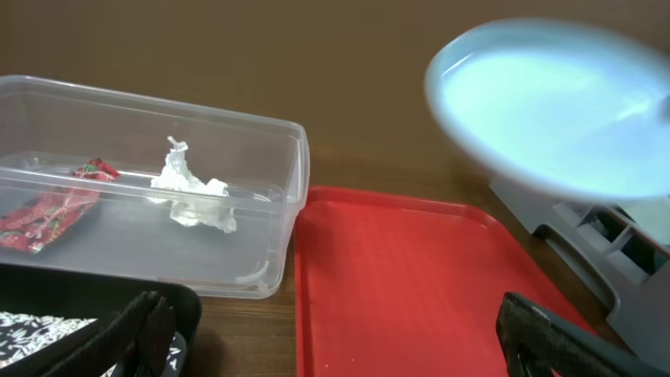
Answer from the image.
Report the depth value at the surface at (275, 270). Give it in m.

0.323 m.

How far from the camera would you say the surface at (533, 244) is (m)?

0.489 m.

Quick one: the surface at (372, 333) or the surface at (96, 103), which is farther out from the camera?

The surface at (96, 103).

